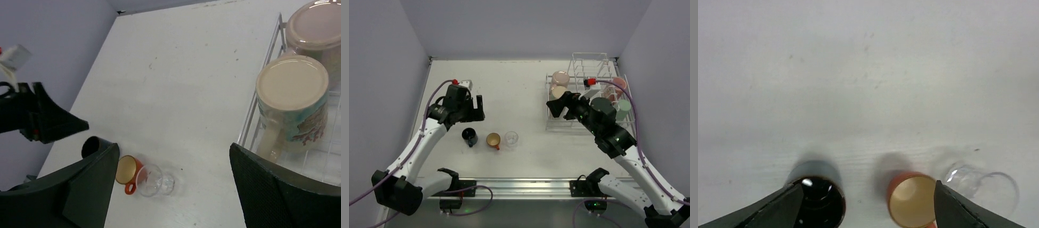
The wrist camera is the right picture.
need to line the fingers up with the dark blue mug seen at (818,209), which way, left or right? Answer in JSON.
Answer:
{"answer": "left"}
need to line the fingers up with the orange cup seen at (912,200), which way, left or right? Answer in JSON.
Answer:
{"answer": "right"}
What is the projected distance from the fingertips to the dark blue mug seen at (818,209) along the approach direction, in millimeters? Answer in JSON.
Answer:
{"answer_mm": 44}
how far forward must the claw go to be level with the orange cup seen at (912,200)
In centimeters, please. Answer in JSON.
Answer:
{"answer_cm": 6.5}
